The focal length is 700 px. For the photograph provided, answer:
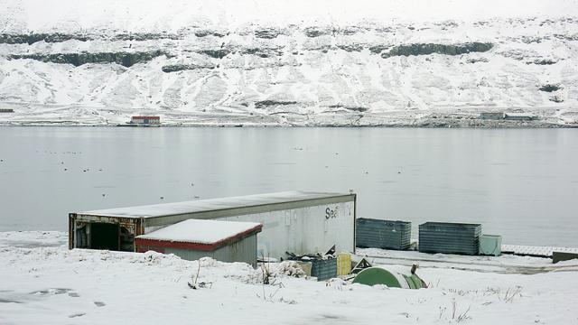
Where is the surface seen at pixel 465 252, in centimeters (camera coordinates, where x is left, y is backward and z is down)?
(-809, -3184, 412)

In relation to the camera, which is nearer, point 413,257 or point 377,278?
point 377,278

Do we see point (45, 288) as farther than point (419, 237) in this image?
No

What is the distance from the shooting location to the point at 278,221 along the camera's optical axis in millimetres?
24156

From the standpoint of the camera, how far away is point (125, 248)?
19.4 m

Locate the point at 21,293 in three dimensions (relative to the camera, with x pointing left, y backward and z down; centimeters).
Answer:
(470, -1220, 231)

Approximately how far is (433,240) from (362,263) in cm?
1111

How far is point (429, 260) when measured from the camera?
97.2 feet

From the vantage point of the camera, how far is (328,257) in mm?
23594

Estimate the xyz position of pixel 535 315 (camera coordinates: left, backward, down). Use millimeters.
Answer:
(-4349, -12281, 2705)

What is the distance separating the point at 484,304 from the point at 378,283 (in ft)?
11.3

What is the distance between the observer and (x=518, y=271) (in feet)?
88.6

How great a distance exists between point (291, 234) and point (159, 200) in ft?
114

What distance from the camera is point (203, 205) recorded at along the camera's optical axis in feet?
78.8

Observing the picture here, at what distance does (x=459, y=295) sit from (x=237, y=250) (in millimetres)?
6274

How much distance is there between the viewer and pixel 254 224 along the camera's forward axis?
1953 cm

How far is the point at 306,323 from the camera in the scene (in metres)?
11.1

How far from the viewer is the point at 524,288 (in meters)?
19.2

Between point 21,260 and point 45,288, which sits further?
point 21,260

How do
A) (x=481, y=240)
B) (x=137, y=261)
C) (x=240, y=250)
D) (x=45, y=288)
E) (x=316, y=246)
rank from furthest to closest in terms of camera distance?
(x=481, y=240), (x=316, y=246), (x=240, y=250), (x=137, y=261), (x=45, y=288)

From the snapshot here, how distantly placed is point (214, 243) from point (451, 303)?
6491 mm

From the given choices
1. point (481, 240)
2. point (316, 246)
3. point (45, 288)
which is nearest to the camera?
point (45, 288)

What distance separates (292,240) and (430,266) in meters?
6.36
